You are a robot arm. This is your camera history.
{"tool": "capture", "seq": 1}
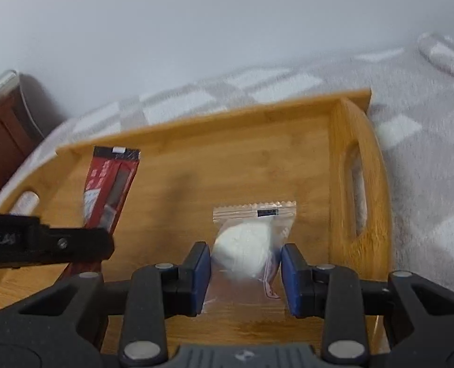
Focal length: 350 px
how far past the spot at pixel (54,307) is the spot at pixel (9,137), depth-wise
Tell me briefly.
It's 50.8 cm farther away.
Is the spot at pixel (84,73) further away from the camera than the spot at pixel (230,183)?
yes
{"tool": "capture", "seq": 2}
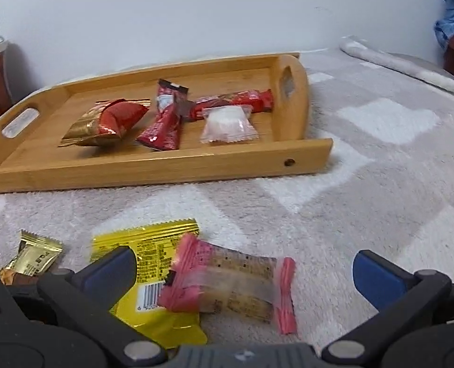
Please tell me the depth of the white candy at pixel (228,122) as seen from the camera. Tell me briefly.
The camera is 28.6 cm from the white candy at pixel (228,122).
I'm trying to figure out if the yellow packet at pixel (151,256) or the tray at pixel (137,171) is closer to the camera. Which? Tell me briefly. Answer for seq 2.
The yellow packet is the nearer one.
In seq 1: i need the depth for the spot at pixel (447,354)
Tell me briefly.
4.9 cm, roughly.
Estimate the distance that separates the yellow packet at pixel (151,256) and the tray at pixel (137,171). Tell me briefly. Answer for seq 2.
They're about 8.8 cm apart.
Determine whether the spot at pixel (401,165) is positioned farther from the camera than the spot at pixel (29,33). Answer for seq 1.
no
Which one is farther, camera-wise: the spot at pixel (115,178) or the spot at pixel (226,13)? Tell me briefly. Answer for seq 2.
The spot at pixel (226,13) is farther.
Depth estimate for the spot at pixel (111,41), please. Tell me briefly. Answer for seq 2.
It's 67.0 cm away.
